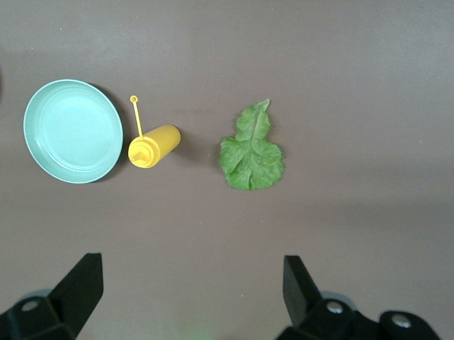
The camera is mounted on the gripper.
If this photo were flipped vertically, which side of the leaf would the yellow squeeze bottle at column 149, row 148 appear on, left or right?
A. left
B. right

A

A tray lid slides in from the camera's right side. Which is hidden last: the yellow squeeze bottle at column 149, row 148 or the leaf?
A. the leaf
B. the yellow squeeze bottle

B

